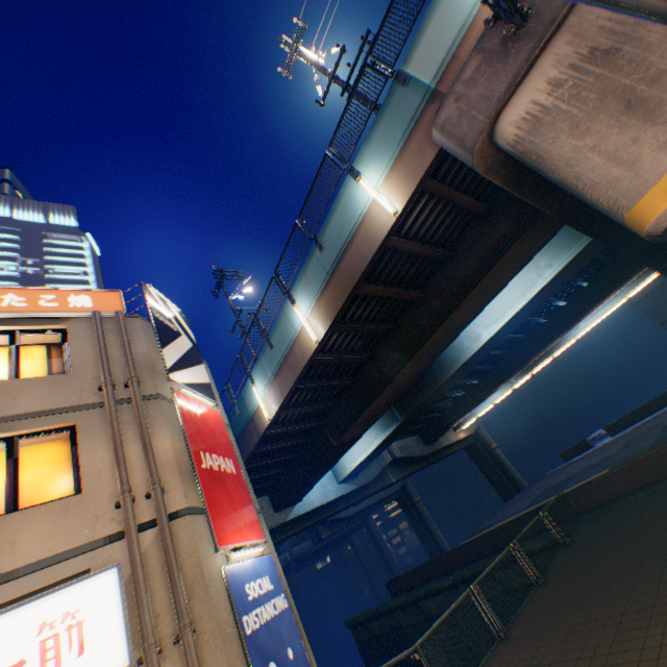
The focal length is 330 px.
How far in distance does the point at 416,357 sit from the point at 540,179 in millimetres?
7420

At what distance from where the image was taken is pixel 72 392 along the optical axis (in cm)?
776

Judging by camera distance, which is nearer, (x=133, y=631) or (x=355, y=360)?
(x=133, y=631)

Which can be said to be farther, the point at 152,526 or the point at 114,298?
the point at 114,298

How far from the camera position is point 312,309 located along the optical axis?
11938 millimetres

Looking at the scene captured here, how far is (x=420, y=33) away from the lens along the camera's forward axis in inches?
317

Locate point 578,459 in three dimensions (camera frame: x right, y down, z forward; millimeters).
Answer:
(21331, 10914, 28984)

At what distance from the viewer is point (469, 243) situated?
10961 mm

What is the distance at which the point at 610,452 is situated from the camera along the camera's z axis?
22.7 metres

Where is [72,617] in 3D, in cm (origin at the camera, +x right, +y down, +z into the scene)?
(-408, 444, 521)

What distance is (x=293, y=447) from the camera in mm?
18969

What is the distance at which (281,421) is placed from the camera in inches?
634

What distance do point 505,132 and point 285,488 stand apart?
20585 millimetres

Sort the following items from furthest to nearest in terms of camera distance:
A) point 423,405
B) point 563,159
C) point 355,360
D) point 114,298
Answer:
point 423,405 > point 355,360 > point 114,298 > point 563,159

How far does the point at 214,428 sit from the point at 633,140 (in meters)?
11.3

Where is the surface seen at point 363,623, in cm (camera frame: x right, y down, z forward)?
(204, 1998, 2295)

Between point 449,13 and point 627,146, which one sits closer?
point 627,146

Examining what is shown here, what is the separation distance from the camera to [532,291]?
14.5m

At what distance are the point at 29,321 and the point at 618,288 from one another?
2971 cm

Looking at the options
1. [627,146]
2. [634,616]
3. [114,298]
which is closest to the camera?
[627,146]

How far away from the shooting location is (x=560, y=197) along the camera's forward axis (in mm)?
7832

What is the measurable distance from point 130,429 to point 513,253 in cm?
1170

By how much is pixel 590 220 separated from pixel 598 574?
917cm
